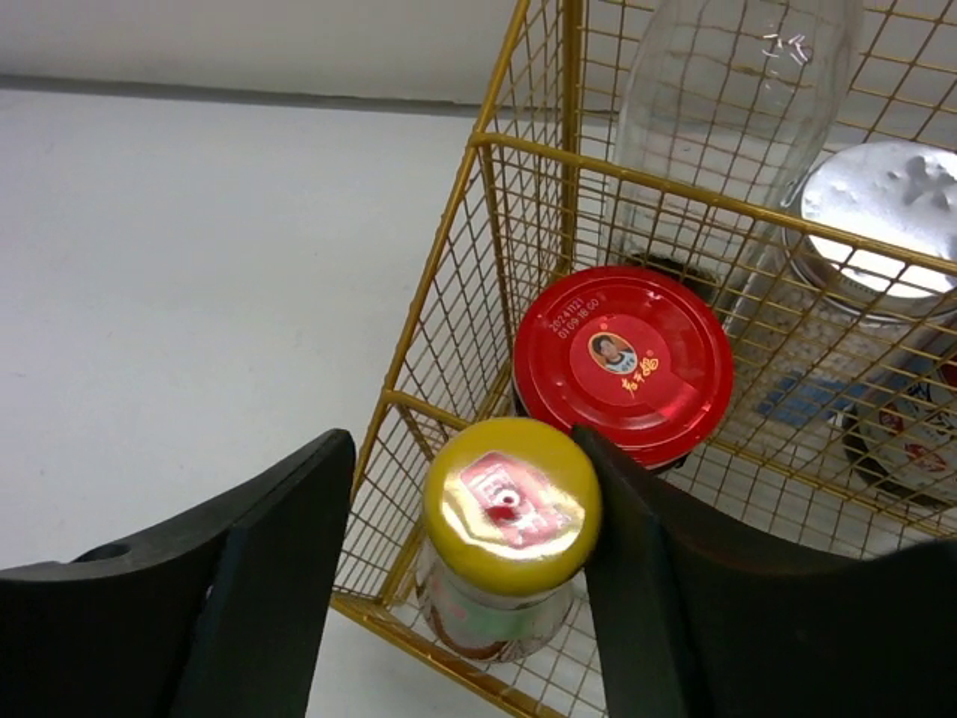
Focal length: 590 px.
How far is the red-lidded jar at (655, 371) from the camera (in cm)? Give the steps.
True span ≈ 6.5 cm
Endpoints: (526, 315), (727, 403)
Apparent span = √((727 − 526)² + (403 − 315)²) = 219 px
Distance = focal length × true span ÷ apparent span = 590 × 6.5 ÷ 219 = 17.5 cm
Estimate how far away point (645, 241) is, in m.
0.19
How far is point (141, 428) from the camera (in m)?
0.38
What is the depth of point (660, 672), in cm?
7.8
